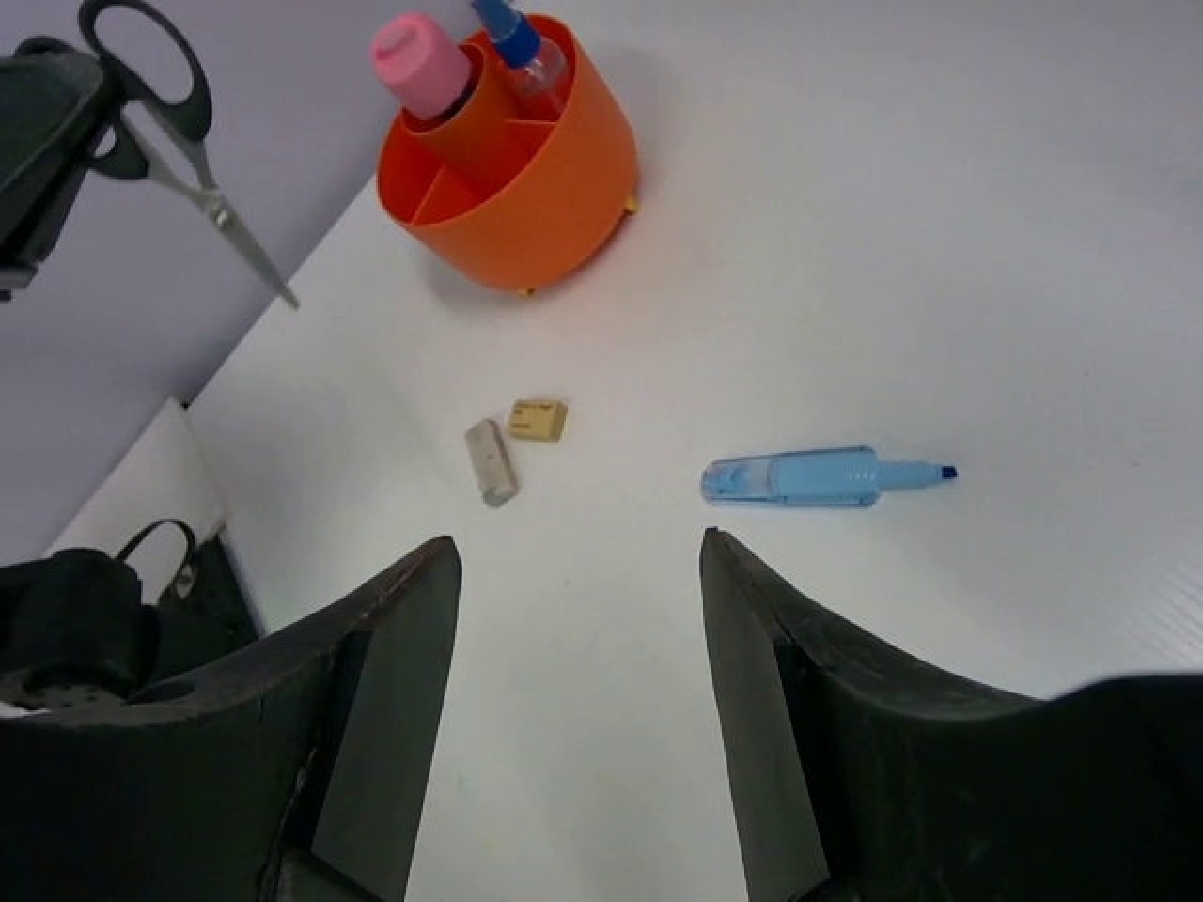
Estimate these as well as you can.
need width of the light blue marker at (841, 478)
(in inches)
1.0in
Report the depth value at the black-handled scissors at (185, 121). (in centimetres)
26.5cm
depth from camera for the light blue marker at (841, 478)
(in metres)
0.328m
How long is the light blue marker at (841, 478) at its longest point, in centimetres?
11.3cm
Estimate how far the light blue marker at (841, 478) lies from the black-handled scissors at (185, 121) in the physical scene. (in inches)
11.6in
